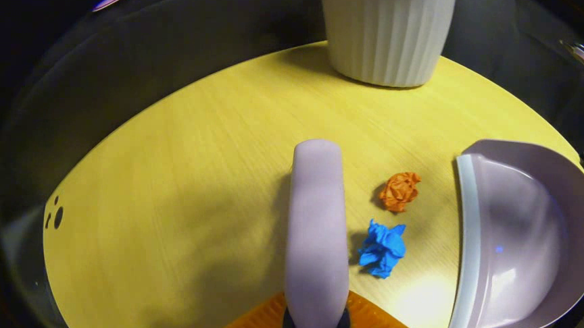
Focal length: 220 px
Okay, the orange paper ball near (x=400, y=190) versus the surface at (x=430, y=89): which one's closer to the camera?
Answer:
the orange paper ball near (x=400, y=190)
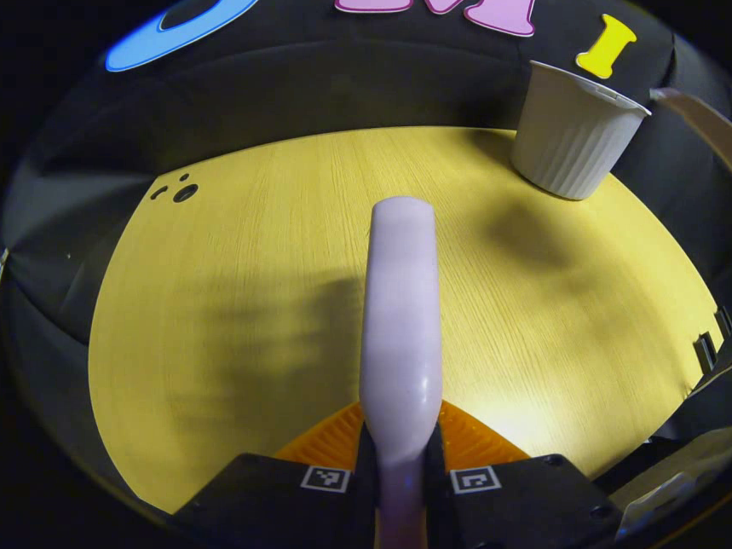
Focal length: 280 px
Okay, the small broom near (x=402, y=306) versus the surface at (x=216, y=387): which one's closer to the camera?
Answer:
the small broom near (x=402, y=306)
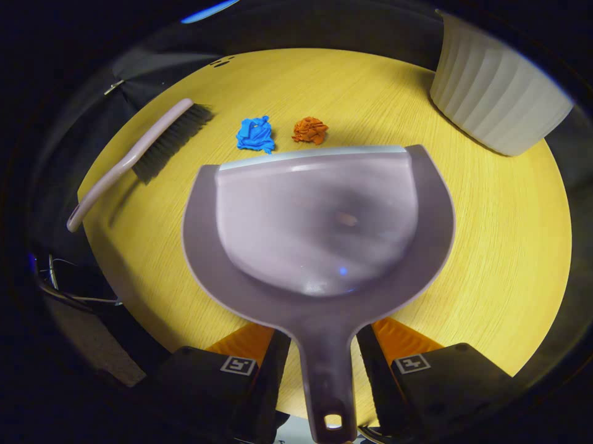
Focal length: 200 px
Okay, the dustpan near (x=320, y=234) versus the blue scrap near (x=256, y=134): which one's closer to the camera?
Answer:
the dustpan
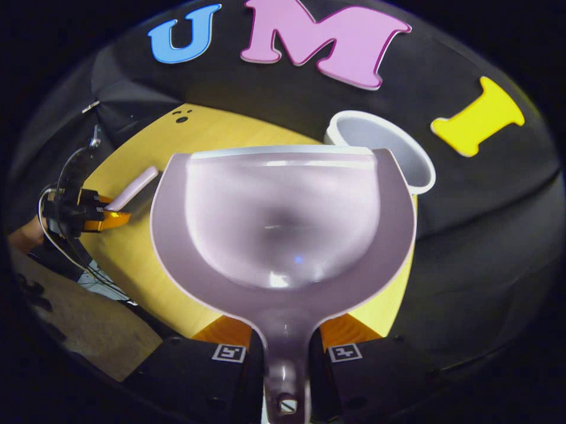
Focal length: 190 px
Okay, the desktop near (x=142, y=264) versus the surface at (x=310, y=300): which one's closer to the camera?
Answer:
the surface at (x=310, y=300)
